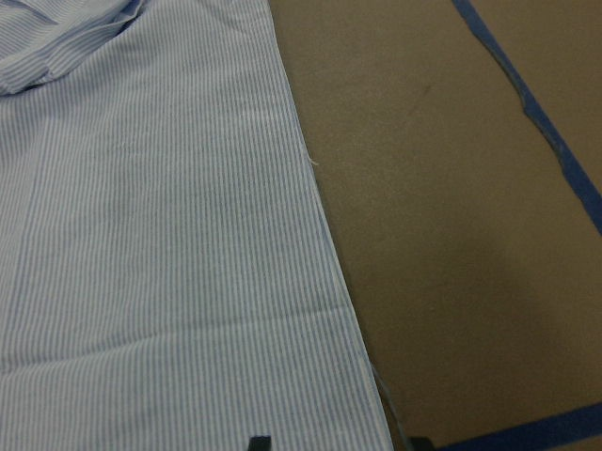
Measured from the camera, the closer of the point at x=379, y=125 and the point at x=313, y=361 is the point at x=313, y=361.
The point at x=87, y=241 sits 22cm from the camera.
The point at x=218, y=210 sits 22cm from the camera.
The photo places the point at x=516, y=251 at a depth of 19cm.
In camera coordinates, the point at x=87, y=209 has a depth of 23cm.
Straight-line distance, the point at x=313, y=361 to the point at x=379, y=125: 13cm.
